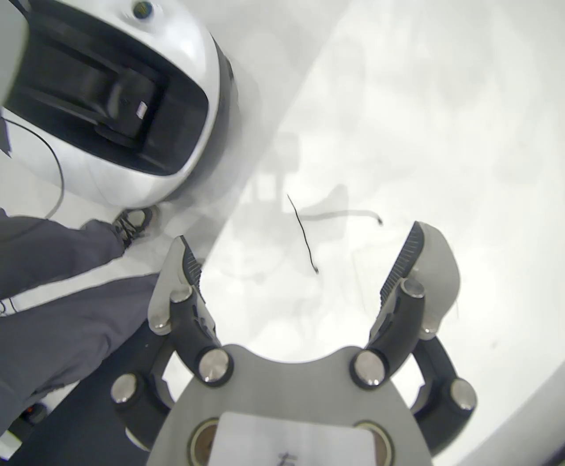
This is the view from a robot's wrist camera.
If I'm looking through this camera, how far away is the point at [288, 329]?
Approximately 27.2 centimeters
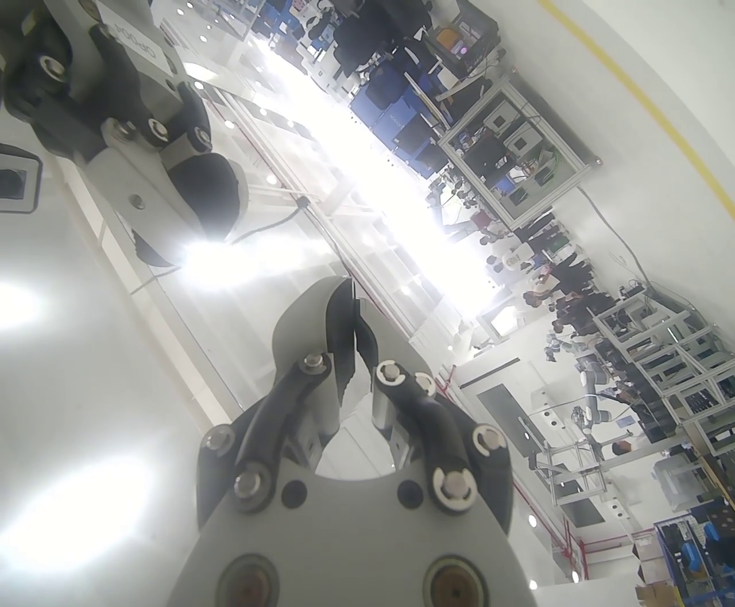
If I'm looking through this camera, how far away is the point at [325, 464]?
Approximately 242.7 centimeters
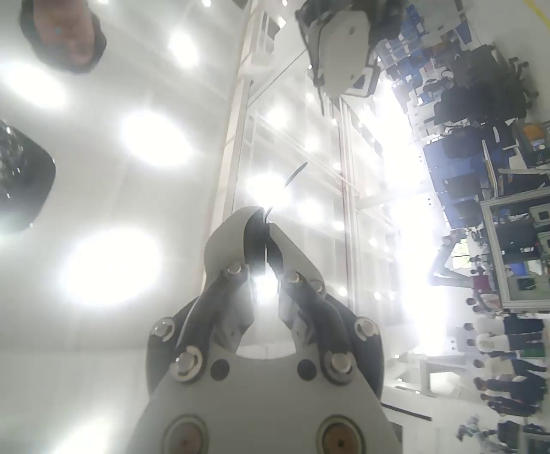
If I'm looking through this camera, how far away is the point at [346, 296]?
Approximately 443.2 centimeters
